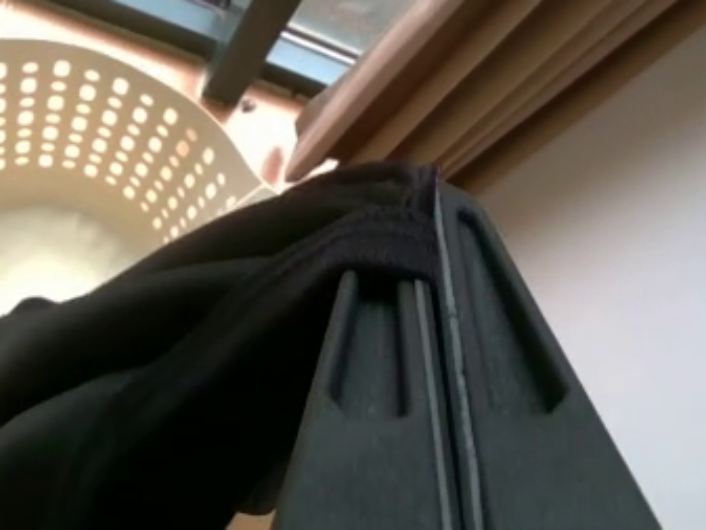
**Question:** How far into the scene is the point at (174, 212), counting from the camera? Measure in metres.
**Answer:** 0.918 metres, roughly.

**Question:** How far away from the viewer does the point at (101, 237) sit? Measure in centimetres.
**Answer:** Looks like 101.5 centimetres.

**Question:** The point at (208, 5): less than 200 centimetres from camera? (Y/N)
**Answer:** Y

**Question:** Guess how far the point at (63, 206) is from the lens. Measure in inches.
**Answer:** Somewhere near 38.8 inches.

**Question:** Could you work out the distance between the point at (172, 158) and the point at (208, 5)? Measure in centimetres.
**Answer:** roughly 42.6 centimetres

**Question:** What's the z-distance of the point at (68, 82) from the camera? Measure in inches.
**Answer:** Maybe 31.1 inches.

